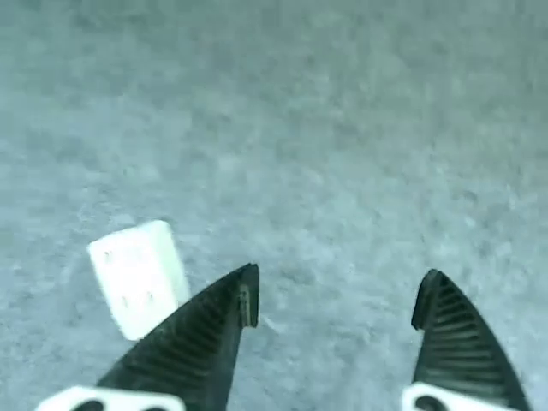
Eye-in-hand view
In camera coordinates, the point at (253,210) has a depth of 7 inches.
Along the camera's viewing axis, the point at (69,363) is 8 inches out.
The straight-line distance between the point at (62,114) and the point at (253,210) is 4 inches.
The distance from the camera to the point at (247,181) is 7 inches.
